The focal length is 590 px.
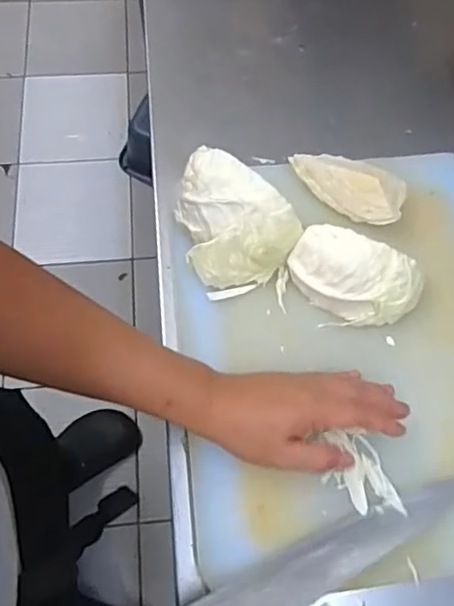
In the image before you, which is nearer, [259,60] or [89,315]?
[89,315]

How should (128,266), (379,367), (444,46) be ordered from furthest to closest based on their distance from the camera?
(128,266)
(444,46)
(379,367)

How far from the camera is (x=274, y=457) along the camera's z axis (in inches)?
18.72

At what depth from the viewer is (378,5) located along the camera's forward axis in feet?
2.371

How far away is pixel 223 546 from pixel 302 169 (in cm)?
35.4

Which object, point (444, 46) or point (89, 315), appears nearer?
point (89, 315)

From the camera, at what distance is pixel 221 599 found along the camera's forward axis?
0.495 meters

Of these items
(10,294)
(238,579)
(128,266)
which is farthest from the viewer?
(128,266)

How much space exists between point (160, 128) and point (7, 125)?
4.114 feet

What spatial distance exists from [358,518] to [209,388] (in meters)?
0.173

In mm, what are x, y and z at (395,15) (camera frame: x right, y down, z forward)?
(218, -370, 716)

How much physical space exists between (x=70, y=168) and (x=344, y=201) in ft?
4.032

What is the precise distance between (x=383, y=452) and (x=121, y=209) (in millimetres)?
1289

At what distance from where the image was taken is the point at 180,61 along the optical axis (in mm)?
730

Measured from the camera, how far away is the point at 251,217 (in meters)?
0.537

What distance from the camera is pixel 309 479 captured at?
0.537 metres

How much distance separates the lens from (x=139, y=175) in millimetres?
1321

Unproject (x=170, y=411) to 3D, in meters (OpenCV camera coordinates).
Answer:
(-0.044, 0.081, 0.470)

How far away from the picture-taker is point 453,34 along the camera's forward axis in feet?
2.370

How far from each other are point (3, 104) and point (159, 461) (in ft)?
3.800

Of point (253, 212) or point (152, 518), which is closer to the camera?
point (253, 212)

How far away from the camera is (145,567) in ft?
4.262

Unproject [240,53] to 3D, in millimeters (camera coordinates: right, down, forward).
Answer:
(17, -323, 726)
